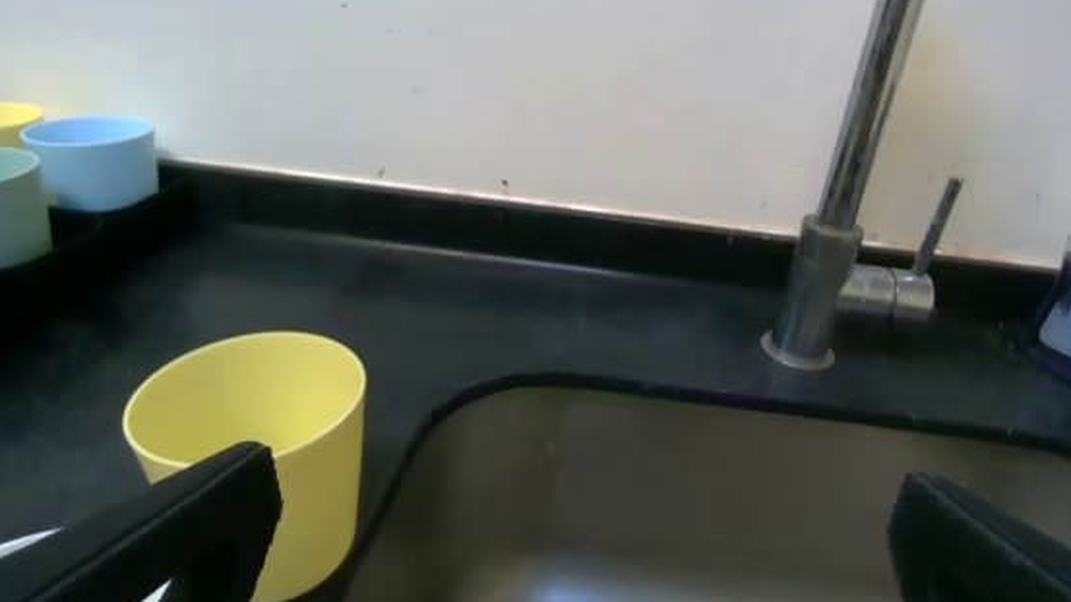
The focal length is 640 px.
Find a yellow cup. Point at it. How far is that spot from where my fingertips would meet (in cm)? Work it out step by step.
Where the fingertips would meet: at (586, 494), depth ~ 9.7 cm
Yellow cup: at (266, 388), depth ~ 27.1 cm
Forward = object depth - fingertip depth = 27.1 - 9.7 = 17.4 cm
Right of the fingertips ~ -13.6 cm
Down from the fingertips ~ 1.6 cm
Straight-line distance = sqrt(forward**2 + right**2 + down**2) = sqrt(17.4**2 + (-13.6)**2 + 1.6**2) = 22.1 cm
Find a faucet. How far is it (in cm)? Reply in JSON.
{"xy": [829, 285], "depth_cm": 41.5}
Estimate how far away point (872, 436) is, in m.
0.401
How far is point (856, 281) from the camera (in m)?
0.418
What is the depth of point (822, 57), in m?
0.478
